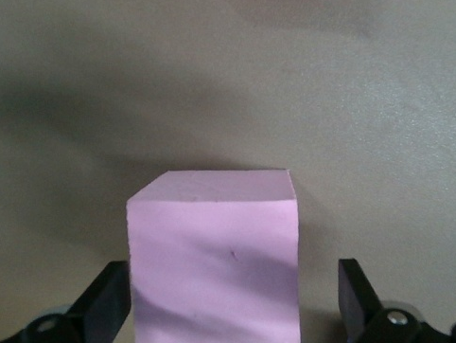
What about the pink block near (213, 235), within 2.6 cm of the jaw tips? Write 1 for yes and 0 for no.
0
